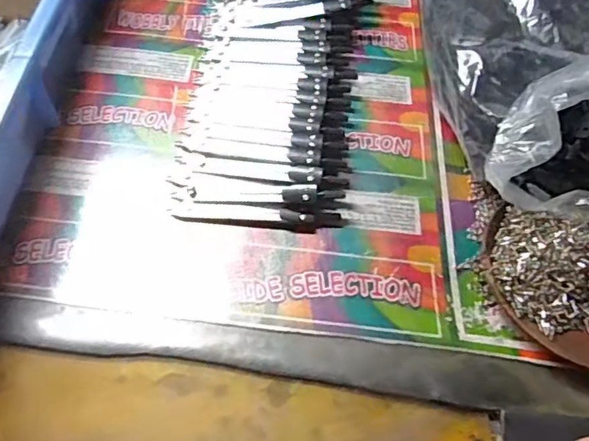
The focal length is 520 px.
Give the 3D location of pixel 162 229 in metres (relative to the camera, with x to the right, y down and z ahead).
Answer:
(-0.090, 0.005, 0.348)

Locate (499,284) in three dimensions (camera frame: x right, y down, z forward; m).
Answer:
(0.123, 0.037, 0.339)

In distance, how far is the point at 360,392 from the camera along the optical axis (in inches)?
12.37

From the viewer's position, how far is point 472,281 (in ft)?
1.16

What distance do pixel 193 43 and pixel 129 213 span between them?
16.2 centimetres

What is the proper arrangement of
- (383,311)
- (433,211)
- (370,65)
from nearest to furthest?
1. (383,311)
2. (433,211)
3. (370,65)

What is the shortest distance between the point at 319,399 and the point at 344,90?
0.720ft

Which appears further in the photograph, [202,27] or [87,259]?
[202,27]

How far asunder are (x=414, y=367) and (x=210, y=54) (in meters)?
0.27

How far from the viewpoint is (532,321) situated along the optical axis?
33.2cm

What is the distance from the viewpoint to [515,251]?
0.35 metres

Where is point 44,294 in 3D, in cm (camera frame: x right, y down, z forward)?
(-15.6, 4.6, 31.8)

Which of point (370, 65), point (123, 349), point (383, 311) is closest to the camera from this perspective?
point (123, 349)

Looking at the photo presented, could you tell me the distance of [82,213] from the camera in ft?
1.14

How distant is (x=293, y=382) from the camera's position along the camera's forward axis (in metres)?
0.31

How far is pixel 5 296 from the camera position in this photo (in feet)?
1.02

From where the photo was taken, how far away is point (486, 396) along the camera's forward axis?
321mm

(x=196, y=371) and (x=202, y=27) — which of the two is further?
(x=202, y=27)

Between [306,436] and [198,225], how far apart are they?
0.466 ft

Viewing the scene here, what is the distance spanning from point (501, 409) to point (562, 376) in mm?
50

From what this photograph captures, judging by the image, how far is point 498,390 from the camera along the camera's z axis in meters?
0.32

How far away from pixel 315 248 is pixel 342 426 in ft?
0.35

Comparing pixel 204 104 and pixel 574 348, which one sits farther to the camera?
pixel 204 104
